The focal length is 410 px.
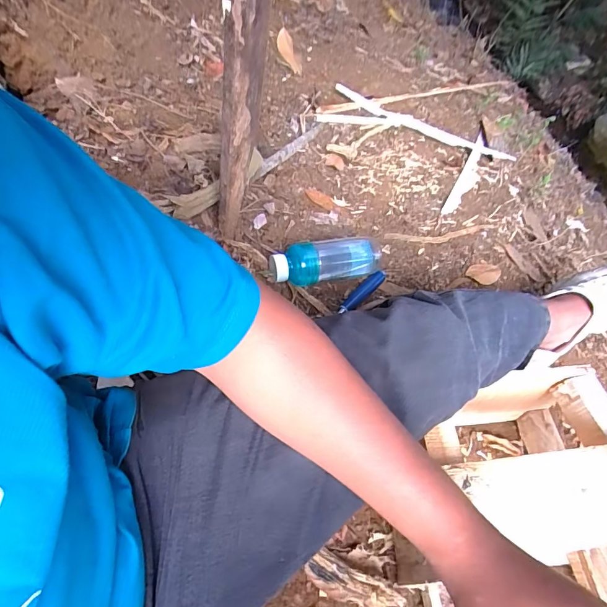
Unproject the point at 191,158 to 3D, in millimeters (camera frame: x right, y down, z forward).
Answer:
(-208, -269, 766)

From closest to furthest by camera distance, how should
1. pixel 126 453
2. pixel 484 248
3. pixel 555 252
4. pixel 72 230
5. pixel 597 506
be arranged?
pixel 72 230
pixel 126 453
pixel 597 506
pixel 484 248
pixel 555 252

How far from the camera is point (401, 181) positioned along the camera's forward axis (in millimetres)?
1042

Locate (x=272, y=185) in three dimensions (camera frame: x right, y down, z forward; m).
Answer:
(-0.066, -0.249, 0.872)

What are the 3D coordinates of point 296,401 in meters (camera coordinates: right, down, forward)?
(-0.004, 0.066, 0.278)

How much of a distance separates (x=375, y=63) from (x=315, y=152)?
102.8cm

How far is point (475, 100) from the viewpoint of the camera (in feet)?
7.023

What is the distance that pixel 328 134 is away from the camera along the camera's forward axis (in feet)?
3.592

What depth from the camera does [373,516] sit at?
1.885ft

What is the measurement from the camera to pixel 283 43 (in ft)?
4.565

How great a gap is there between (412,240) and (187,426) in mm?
684

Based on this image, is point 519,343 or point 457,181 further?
point 457,181

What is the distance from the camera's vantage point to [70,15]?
2.807ft

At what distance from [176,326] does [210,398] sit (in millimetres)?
141

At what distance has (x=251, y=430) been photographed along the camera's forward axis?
0.343 m

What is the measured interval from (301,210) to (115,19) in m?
0.644

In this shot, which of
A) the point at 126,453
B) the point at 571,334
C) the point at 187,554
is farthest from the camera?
the point at 571,334

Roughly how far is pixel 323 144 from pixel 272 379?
0.899 meters

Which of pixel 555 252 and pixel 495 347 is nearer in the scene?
pixel 495 347

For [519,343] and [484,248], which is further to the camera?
[484,248]

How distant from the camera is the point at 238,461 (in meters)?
0.332

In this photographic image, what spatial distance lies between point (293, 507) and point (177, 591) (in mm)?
100

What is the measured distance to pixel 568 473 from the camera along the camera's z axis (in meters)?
0.433
